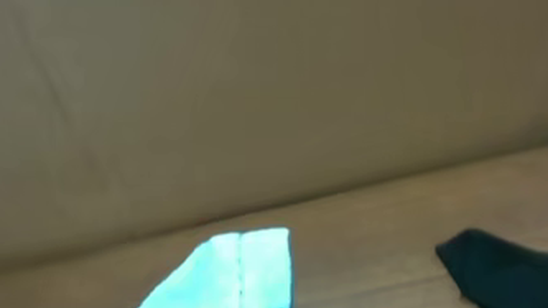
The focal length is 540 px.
[request] Tell me the distance from the viewpoint to the spot at pixel x=147, y=106.
A. 1.359 m
B. 0.619 m
C. 2.979 m
[reply] B
[request] What's the range from the camera to the spot at pixel x=308, y=76?
A. 0.643 m
B. 0.424 m
C. 0.973 m
D. 0.280 m
[reply] A
[request] What's the range from the camera to the spot at pixel x=15, y=157?
A. 1.313 m
B. 0.628 m
[reply] B
[request] Looking at this photo, what's the depth of the spot at pixel x=199, y=43?
A. 1.164 m
B. 0.407 m
C. 0.820 m
D. 0.577 m
[reply] D
